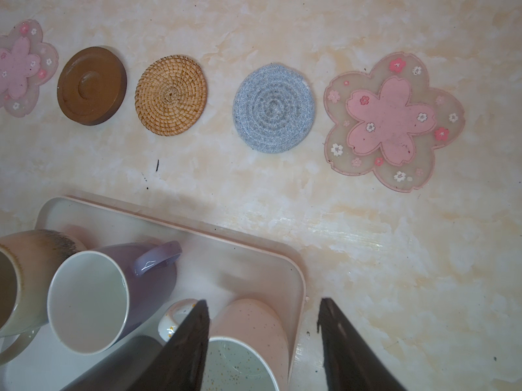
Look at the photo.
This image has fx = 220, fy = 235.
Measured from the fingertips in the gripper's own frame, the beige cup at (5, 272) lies 10.0 inches left, 3.1 inches down and 3.9 inches forward.
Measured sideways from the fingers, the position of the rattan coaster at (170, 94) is 5.0 inches left.
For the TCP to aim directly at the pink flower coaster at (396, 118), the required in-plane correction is 6.2 inches right and 1.5 inches up.
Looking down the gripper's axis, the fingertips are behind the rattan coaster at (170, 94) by 10.5 inches.
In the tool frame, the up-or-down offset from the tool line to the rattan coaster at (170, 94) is 2.3 inches up.
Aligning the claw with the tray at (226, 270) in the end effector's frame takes 1.7 inches left and 4.7 inches down.
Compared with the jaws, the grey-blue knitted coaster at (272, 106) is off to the right.
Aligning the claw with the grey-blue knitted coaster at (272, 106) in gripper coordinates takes 0.6 inches right and 1.9 inches up.
